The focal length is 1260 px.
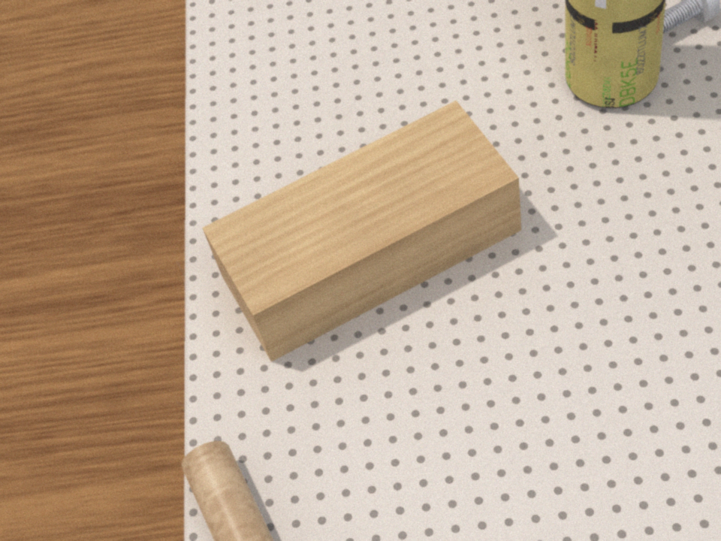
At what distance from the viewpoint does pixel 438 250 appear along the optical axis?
65.3 cm

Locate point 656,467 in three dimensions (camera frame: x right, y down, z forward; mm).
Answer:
(139, 93, 592)

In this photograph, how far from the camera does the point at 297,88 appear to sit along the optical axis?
75.7 cm

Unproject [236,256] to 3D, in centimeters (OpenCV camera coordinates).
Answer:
(-6.2, -0.7, 63.6)

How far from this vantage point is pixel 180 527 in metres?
1.40

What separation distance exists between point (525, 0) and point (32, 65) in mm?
1216

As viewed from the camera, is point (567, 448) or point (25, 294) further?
point (25, 294)

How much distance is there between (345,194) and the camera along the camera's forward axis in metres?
0.65

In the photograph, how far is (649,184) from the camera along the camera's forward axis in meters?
0.68

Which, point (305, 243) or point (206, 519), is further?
point (305, 243)

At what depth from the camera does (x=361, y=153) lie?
66.2cm

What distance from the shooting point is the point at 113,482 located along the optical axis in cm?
143.9

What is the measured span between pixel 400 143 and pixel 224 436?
177mm

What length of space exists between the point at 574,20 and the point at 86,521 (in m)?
0.95

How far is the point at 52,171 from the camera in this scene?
1714mm

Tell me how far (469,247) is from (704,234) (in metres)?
0.12

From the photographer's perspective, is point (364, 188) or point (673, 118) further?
point (673, 118)

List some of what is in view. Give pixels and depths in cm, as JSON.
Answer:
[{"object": "block", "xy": [365, 228], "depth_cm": 63.5}]
